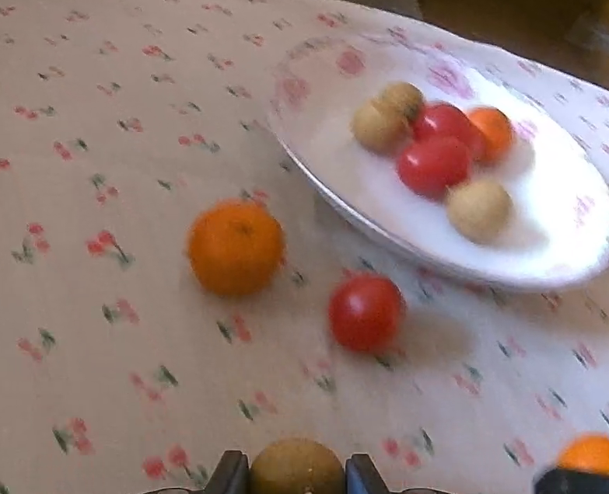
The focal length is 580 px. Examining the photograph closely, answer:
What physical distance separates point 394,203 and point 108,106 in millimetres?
144

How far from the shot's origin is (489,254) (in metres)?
0.26

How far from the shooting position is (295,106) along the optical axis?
27.4 cm

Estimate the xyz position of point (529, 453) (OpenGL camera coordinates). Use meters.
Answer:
(0.087, -0.077, -0.202)

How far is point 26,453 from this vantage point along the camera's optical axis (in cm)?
15.1

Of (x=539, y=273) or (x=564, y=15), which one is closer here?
(x=539, y=273)

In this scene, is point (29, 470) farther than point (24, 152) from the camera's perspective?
No

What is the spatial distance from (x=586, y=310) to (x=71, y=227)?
23.7 cm

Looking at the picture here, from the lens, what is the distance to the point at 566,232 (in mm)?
274

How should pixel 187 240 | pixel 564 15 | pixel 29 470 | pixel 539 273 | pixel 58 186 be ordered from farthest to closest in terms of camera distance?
pixel 564 15
pixel 539 273
pixel 58 186
pixel 187 240
pixel 29 470

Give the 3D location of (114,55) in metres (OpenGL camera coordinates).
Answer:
(-0.104, 0.110, -0.302)

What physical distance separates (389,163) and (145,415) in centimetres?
17.2

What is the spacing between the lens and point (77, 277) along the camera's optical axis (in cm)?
19.8

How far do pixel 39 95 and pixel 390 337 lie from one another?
202mm

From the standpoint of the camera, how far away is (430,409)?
20.3 centimetres

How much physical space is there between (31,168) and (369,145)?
156 millimetres

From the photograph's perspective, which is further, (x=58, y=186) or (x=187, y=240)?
(x=58, y=186)

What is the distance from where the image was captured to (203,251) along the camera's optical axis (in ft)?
0.64

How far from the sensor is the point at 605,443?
0.565 feet

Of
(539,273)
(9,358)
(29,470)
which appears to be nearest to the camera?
(29,470)

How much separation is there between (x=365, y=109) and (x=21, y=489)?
220 millimetres

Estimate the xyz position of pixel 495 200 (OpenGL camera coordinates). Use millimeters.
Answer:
(84, 22, -249)

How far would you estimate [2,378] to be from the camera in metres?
0.16
